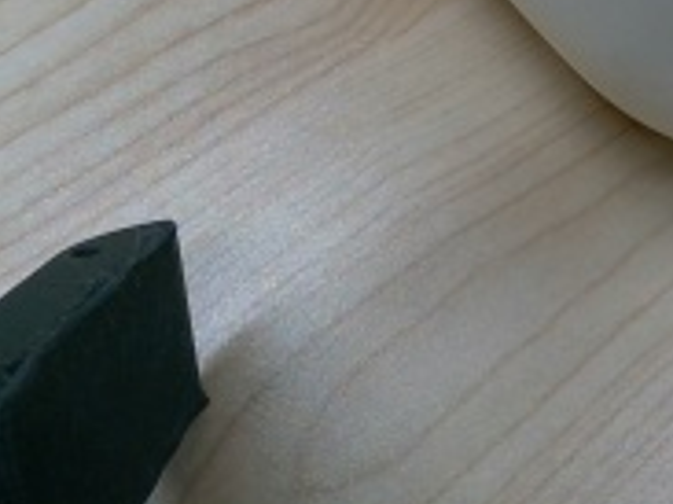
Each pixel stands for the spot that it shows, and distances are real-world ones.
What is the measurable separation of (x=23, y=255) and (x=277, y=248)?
40 mm

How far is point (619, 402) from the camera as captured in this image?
0.12 m

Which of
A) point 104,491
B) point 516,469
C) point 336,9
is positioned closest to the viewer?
point 104,491

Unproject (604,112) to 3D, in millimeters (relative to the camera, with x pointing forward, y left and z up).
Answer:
(142, -50, 26)

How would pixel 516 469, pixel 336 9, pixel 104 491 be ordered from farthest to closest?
1. pixel 336 9
2. pixel 516 469
3. pixel 104 491

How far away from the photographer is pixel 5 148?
0.480 ft

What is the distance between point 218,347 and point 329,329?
18 millimetres

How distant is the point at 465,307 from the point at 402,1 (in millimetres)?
60

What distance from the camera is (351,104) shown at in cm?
14.6

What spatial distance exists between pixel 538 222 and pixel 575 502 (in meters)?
0.05

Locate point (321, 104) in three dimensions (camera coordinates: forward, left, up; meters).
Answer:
(0.146, 0.002, 0.026)

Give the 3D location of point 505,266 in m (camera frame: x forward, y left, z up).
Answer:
(0.133, -0.029, -0.002)

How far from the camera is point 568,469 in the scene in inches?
4.75

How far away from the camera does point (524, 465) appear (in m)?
0.12

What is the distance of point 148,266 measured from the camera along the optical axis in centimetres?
9.1

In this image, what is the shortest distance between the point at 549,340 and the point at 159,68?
0.08 m

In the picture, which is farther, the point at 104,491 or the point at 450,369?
the point at 450,369

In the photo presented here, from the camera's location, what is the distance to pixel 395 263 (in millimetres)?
135

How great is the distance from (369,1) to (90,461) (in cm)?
10.4

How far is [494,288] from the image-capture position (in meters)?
0.13

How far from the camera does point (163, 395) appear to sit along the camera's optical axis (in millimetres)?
93

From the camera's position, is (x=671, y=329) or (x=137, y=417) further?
(x=671, y=329)
